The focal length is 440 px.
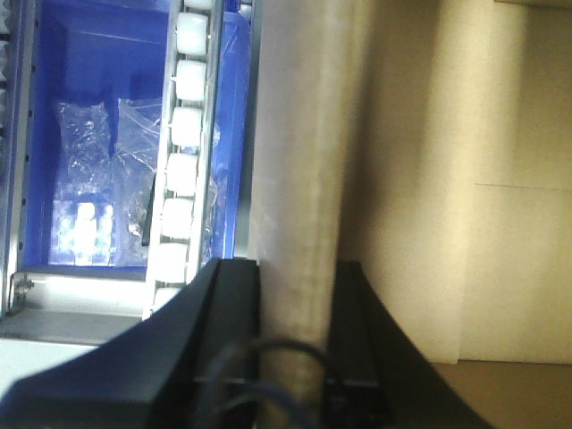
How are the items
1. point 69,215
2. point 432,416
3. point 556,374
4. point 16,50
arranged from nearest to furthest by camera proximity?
1. point 432,416
2. point 556,374
3. point 16,50
4. point 69,215

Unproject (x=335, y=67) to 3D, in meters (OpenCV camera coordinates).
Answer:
(0.010, -0.020, 0.072)

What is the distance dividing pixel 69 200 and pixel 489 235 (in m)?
0.674

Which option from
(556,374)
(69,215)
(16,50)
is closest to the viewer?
(556,374)

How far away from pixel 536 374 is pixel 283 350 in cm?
31.8

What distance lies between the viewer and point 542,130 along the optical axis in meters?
0.336

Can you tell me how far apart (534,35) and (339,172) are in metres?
0.335

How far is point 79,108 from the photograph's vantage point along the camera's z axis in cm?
78.2

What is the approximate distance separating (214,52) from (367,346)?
314 mm

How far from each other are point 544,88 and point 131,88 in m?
0.690

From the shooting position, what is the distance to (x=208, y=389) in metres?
0.079

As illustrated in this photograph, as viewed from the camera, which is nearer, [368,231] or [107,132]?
[368,231]

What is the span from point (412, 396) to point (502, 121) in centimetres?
31.0

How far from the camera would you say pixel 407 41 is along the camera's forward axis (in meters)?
0.324

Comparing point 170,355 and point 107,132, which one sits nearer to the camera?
point 170,355

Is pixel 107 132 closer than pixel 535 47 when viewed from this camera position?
No

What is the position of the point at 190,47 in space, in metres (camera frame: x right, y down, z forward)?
(-0.066, -0.115, 0.352)

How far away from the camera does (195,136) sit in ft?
1.172

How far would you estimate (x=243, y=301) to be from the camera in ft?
0.324

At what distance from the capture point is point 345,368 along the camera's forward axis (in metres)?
0.079

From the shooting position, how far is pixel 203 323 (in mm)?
91

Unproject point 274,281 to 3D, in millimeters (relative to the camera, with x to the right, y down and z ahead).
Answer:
(0, 18, 89)

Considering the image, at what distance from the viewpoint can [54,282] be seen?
564 mm
